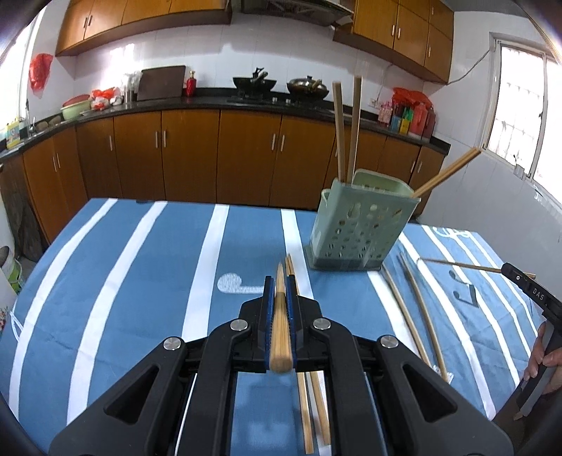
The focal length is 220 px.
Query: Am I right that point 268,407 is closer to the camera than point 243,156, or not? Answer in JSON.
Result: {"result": true}
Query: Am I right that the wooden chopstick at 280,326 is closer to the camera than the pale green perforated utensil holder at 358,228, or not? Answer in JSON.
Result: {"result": true}
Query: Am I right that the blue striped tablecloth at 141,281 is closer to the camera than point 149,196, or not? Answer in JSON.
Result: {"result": true}
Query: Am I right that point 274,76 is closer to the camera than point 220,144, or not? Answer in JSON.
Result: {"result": false}
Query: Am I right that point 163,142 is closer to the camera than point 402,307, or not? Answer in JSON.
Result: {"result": false}
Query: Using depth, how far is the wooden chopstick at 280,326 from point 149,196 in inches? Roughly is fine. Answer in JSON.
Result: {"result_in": 63}
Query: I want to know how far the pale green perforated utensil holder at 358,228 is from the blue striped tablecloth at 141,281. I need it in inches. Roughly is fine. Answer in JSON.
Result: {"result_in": 12}
